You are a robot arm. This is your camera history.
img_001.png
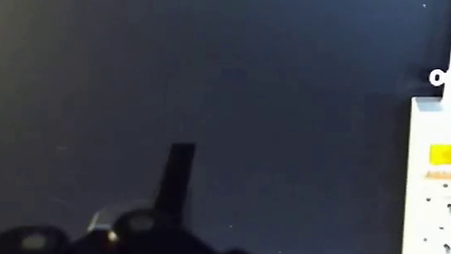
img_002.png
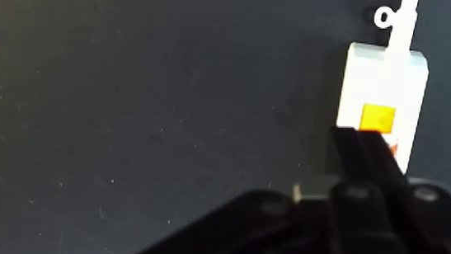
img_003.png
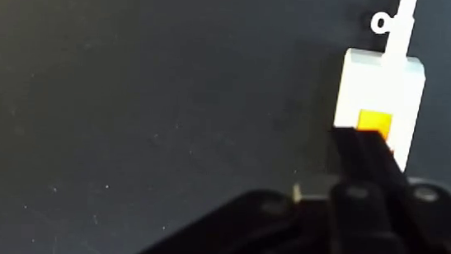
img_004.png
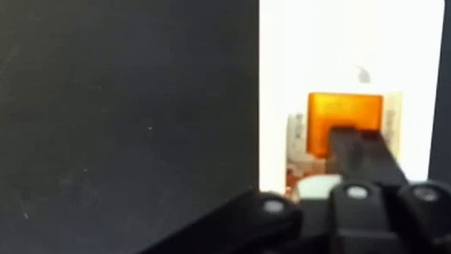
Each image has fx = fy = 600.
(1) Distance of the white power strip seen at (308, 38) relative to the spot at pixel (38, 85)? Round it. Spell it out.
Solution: eleven centimetres
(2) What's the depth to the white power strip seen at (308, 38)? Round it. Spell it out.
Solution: seventeen centimetres
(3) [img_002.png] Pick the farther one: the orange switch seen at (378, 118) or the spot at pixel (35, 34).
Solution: the spot at pixel (35, 34)
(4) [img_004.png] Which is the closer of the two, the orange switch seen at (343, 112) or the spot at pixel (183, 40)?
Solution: the orange switch seen at (343, 112)
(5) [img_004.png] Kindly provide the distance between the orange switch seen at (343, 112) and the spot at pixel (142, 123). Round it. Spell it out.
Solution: nine centimetres
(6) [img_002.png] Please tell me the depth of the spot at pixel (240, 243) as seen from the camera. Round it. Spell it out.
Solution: eleven centimetres
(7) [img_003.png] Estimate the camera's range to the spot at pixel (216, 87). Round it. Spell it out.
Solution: forty-four centimetres
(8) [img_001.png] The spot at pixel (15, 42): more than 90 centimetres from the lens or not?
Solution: no
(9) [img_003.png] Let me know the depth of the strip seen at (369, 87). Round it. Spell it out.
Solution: thirty-eight centimetres
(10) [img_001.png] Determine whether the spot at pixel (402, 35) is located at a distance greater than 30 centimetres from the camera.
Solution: yes
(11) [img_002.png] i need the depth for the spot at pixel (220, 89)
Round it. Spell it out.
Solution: forty-four centimetres
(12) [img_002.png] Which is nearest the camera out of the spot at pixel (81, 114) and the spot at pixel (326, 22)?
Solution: the spot at pixel (326, 22)
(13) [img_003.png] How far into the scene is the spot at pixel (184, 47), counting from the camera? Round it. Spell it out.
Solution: forty-three centimetres
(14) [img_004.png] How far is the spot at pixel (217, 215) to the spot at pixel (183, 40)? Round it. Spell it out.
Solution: eleven centimetres
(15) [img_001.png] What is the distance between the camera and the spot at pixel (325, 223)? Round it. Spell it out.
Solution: fifty-nine centimetres
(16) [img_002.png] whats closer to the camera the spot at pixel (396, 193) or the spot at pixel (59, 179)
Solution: the spot at pixel (396, 193)
